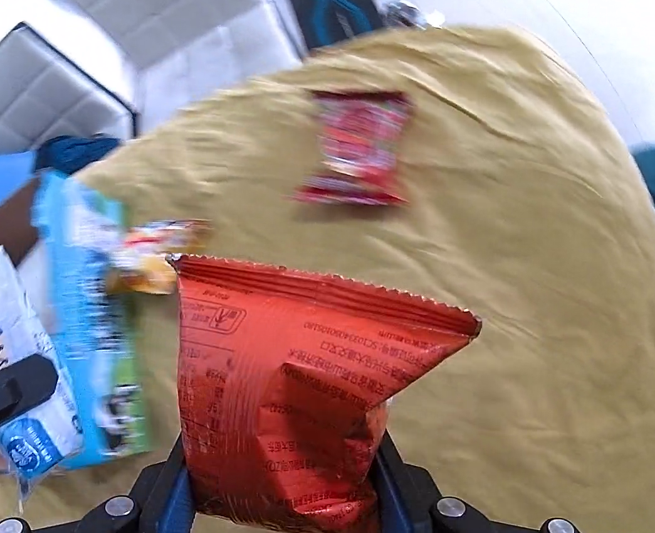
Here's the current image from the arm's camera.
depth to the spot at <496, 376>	0.252 meters.
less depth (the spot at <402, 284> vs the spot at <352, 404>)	The spot at <352, 404>.
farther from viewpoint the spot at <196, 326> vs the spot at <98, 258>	The spot at <98, 258>.
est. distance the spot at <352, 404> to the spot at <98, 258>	0.310 meters.
